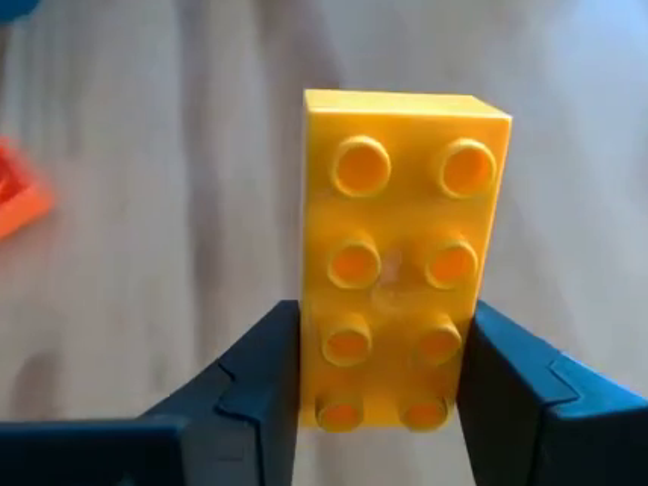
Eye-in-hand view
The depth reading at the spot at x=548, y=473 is 6.1 cm.
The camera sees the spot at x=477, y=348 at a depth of 8.4 cm.
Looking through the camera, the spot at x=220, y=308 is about 22.4 cm away.
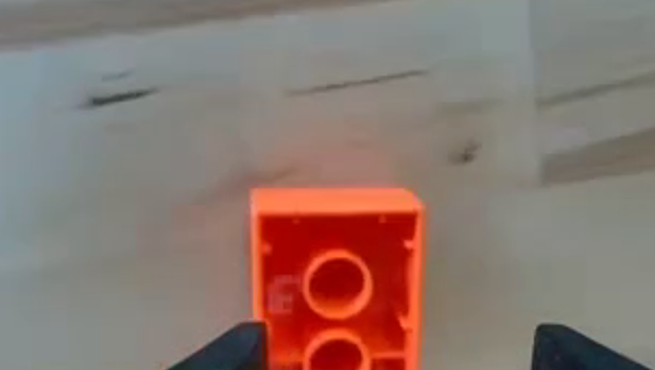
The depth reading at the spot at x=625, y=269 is 16.1 cm.
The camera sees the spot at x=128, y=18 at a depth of 13.9 cm.
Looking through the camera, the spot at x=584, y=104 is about 15.2 cm away.
